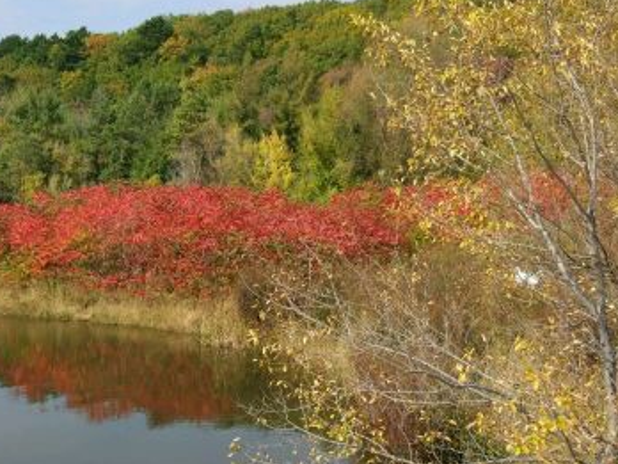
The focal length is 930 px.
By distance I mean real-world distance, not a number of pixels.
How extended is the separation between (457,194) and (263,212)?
44.2 ft

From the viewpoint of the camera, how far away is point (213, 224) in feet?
60.1

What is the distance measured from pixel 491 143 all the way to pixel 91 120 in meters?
33.7

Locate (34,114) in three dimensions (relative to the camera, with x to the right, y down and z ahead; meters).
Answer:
(-11.25, -4.82, 37.41)

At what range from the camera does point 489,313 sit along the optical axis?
1092cm

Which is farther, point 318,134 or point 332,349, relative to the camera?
point 318,134

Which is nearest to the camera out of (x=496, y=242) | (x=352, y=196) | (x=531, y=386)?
(x=531, y=386)

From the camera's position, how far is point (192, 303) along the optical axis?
18043mm

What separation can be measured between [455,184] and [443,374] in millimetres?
1184

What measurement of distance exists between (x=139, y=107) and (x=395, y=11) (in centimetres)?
1388

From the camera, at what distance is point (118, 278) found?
19.2 m

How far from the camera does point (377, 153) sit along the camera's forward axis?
2712cm

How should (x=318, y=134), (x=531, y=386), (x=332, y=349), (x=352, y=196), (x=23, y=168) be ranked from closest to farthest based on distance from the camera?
(x=531, y=386), (x=332, y=349), (x=352, y=196), (x=318, y=134), (x=23, y=168)

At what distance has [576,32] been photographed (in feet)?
14.7

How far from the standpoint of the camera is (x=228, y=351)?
16.2 m

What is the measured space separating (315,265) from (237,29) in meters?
37.9

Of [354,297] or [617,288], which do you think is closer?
[617,288]

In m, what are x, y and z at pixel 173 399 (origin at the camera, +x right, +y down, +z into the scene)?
(-1.93, 2.37, 13.04)

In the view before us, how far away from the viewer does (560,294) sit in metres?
6.58

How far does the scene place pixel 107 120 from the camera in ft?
121

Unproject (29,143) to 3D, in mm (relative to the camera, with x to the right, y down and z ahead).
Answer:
(-10592, -3373, 34513)

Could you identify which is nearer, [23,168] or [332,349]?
[332,349]

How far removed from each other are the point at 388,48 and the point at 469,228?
1.14 metres
